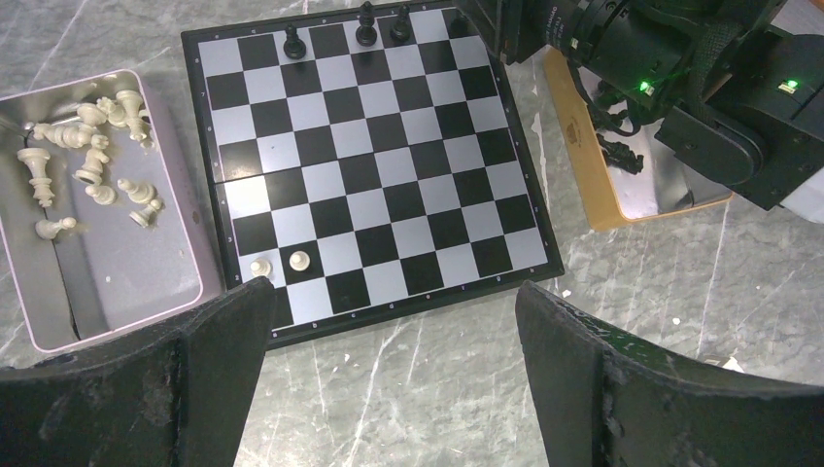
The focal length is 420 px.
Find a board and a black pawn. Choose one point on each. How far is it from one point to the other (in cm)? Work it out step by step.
Board: pixel (367, 158), depth ≈ 36.6 cm
Black pawn: pixel (292, 46), depth ≈ 36.5 cm
Gap in the image plane ≈ 11.8 cm
Depth gap = 36.6 - 36.5 = 0.1 cm
Total distance = √(gap in the image plane² + depth gap²) = √(11.8² + 0.1²) = 11.8 cm
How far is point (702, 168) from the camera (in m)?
0.243
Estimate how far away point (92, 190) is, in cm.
33.3
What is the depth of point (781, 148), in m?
0.211
